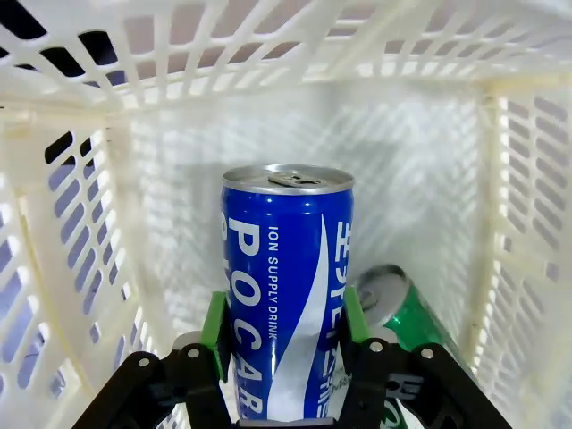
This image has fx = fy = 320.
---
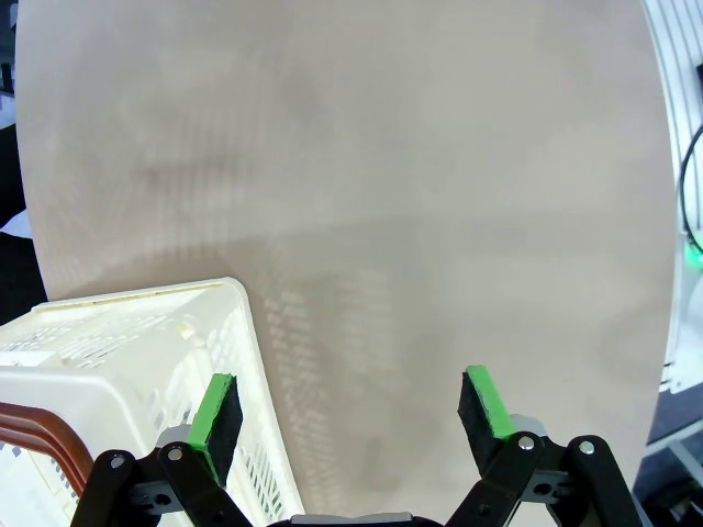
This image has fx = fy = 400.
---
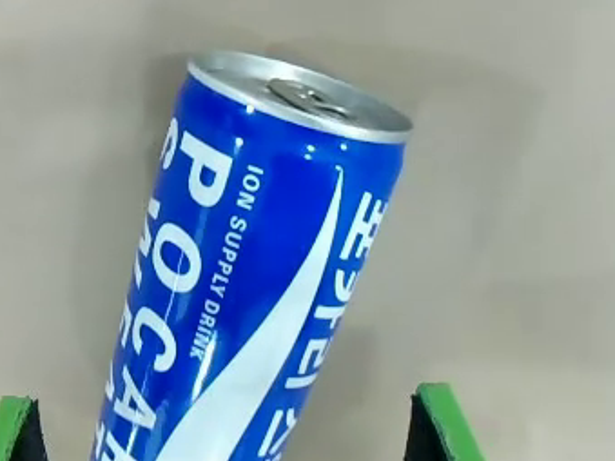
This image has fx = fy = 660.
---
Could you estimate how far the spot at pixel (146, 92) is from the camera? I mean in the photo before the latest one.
Around 10.6 in.
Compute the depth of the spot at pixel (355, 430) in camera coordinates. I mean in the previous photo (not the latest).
Around 12.9 in.
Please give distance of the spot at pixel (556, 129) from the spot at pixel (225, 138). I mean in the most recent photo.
Around 3.8 in.
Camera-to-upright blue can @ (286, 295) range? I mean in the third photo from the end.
Around 4.4 in.
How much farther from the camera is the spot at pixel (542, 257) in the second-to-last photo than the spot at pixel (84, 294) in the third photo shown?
3.4 in.
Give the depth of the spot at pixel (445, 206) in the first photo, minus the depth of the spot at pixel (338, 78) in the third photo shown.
1.0 in.
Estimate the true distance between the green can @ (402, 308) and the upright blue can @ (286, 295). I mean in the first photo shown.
Around 3.3 in.
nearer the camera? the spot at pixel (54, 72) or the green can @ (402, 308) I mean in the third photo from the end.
The spot at pixel (54, 72).
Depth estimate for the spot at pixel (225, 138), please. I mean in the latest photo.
Around 4.8 in.
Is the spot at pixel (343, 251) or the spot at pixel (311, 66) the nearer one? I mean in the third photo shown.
The spot at pixel (343, 251).
